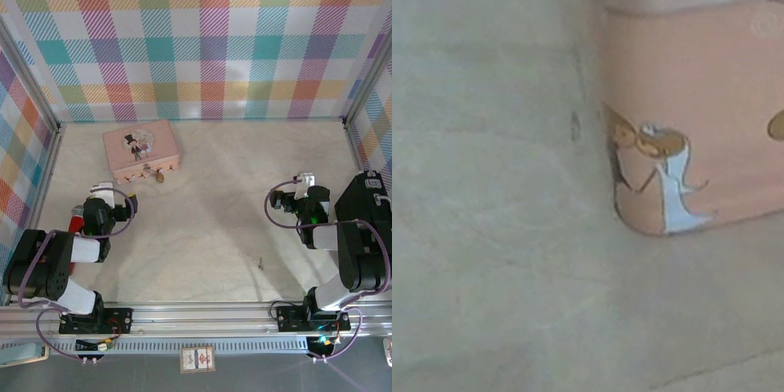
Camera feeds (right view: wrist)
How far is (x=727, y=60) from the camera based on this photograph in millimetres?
154

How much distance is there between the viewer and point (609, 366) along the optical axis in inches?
6.94

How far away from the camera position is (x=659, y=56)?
151 millimetres

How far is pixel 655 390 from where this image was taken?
0.562 ft

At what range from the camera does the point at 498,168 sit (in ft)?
0.714

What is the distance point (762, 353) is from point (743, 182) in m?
0.040

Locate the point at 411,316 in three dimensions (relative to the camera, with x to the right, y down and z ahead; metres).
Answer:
(-0.039, 0.027, 0.191)

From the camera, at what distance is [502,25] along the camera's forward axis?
0.257 m

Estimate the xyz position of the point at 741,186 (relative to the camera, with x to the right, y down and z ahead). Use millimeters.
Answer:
(37, -2, 187)

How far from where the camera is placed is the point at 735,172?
18.2 cm

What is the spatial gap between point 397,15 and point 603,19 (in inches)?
5.25

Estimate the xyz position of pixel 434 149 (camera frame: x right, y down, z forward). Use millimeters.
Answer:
(-40, -13, 224)

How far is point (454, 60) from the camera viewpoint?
0.248m

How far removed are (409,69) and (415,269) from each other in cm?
7.3

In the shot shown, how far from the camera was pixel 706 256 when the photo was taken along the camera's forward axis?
19.2cm
